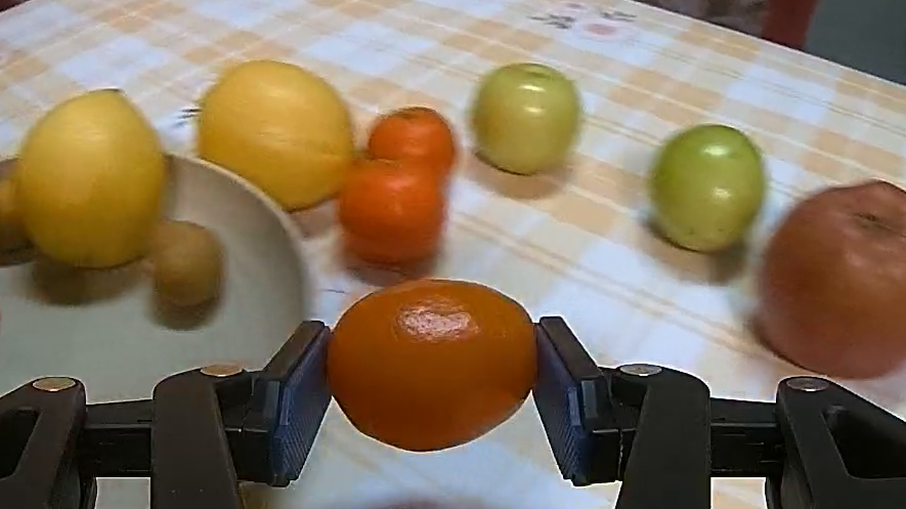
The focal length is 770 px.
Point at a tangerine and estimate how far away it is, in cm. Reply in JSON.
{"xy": [429, 363], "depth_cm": 13.0}
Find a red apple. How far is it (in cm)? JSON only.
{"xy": [856, 265], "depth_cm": 19.6}
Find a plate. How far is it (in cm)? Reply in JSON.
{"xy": [99, 330], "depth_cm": 23.0}
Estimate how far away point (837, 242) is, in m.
0.20
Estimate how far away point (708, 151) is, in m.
0.26
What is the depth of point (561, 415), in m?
0.11
